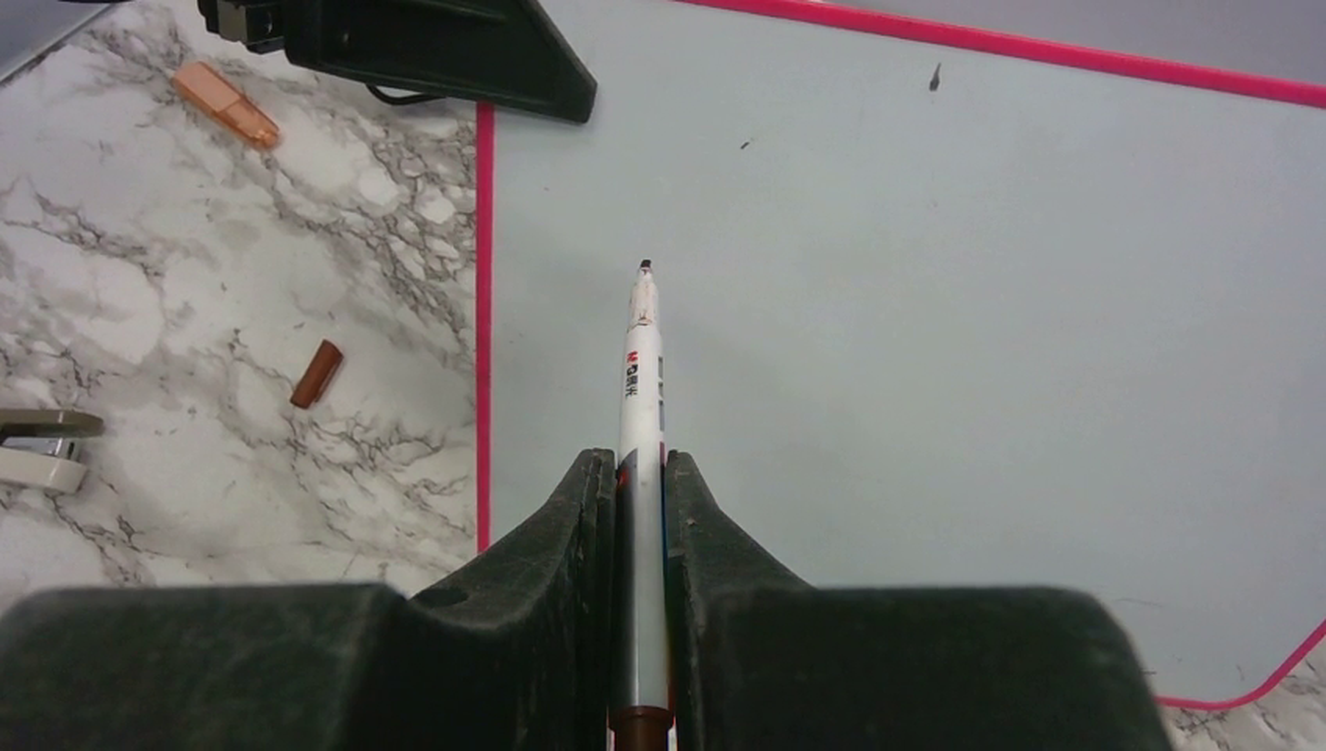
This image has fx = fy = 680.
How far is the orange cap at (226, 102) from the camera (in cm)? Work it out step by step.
Actual size ≈ 8.4 cm
Edges: (179, 70), (277, 138)
Apparent size = √((277 − 179)² + (138 − 70)²) = 119 px
Distance from the camera = focal length × actual size / apparent size = 680 × 8.4 / 119 = 48.0 cm
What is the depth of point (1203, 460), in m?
0.280
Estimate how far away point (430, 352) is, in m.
0.418
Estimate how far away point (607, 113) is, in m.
0.222
